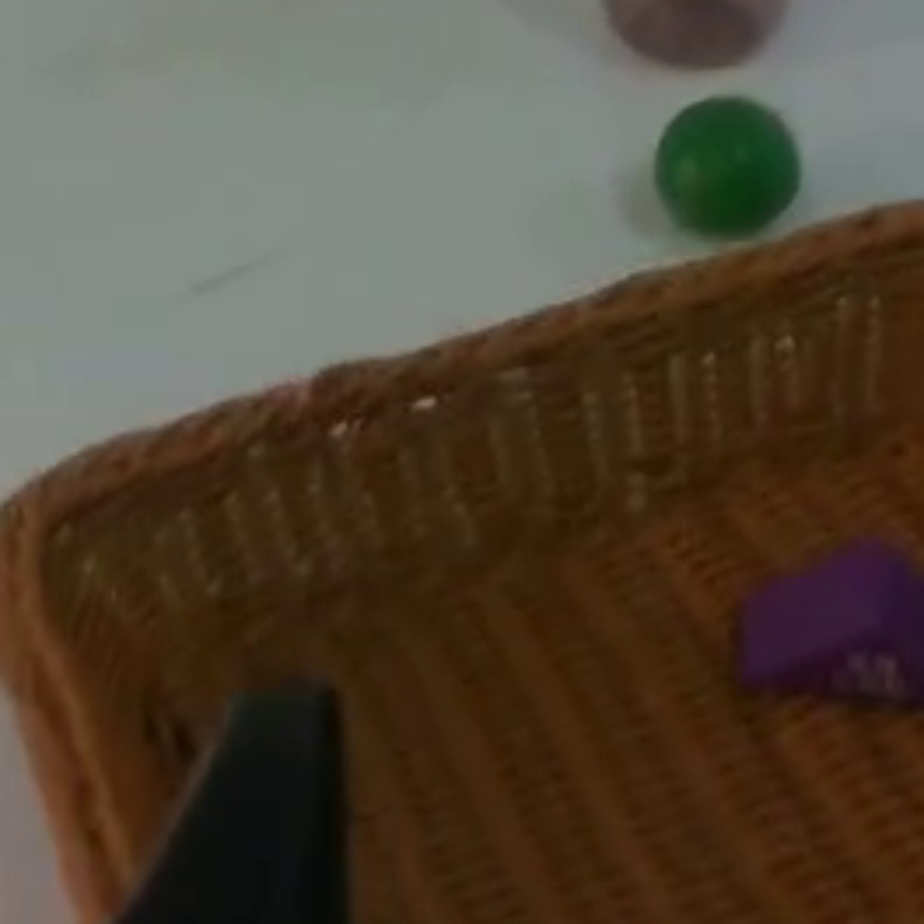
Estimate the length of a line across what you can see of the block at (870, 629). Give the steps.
Physical span: about 3.8 cm
Endpoints: (861, 701), (882, 545)
Span in the image = sqrt((882 - 861)^2 + (701 - 545)^2) = 157 px
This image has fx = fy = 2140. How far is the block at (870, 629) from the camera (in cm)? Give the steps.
Depth = focal length * physical span / span in the image = 2140 * 3.8 / 157 = 51.8 cm
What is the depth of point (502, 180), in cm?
71.3
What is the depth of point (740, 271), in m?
0.57
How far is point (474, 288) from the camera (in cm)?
67.2
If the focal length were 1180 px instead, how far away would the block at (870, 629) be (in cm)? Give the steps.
Depth = focal length * physical span / span in the image = 1180 * 3.8 / 157 = 28.6 cm
